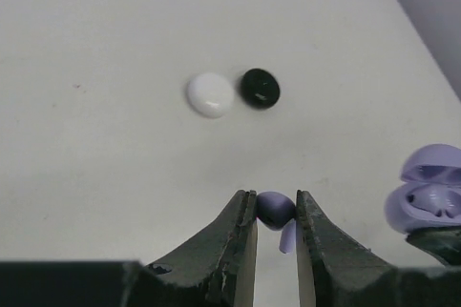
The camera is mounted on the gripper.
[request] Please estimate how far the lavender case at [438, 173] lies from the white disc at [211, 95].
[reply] 25.5 cm
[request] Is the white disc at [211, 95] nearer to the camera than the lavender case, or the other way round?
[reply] the lavender case
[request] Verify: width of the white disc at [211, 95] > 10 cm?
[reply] no
